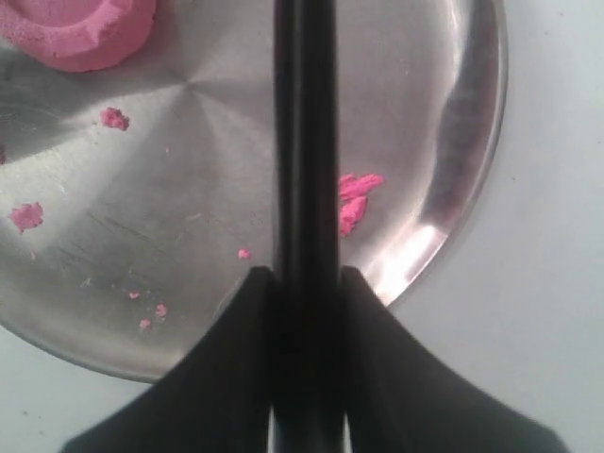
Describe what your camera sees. A long black bar and dark gripper parts are in front of a round, shiny metal plate with a pink lump and pink crumbs on it, resting on a pale surface.
How far back from the lens is the pink dough located at (80, 32), in cm? 17.1cm
What is the true 3D distance from the pink dough located at (80, 32) to the point located at (304, 142), in cm? 11.5cm
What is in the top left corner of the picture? A rounded pink lump
Between the point located at (304, 142) and the spot at (103, 44), what's closest to the camera? the point located at (304, 142)
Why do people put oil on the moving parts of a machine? Oil reduces friction, so the parts move smoothly and wear out more slowly.
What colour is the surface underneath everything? It is a pale grey or off-white.
Which is nearest the camera out of the spot at (118, 316) and the spot at (85, 22)? the spot at (85, 22)
